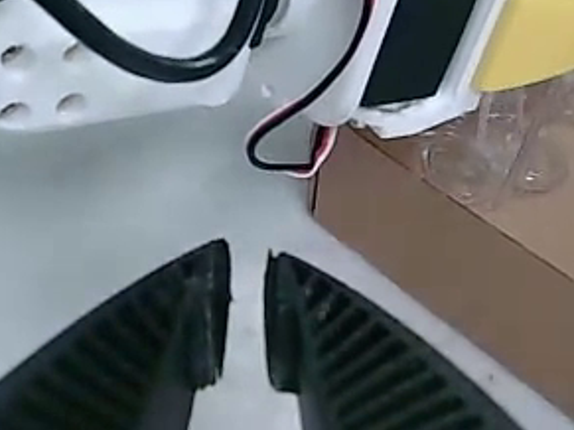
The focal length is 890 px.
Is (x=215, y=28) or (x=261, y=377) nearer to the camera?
(x=215, y=28)

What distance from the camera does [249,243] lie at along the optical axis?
298mm

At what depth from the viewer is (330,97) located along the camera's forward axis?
0.620 feet

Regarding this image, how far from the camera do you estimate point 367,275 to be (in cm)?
29.7

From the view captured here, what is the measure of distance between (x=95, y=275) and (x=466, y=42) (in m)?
0.144

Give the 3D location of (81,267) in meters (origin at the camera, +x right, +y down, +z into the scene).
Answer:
(-0.065, 0.016, 0.284)

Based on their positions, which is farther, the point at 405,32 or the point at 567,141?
the point at 567,141

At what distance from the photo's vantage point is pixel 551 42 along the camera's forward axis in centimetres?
21.4

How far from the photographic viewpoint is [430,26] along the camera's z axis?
18.8 centimetres

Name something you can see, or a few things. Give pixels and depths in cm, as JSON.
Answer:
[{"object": "box wall", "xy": [531, 310], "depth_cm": 26.4}]

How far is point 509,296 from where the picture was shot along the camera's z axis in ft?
0.880

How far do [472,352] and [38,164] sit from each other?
0.524 ft

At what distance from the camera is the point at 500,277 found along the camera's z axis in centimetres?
26.6

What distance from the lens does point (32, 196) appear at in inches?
11.84

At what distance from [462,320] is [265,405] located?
0.236 ft

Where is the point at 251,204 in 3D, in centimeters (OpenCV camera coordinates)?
(-1.2, -0.4, 30.9)

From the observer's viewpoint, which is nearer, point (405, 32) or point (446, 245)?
point (405, 32)

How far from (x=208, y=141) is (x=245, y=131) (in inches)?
0.60
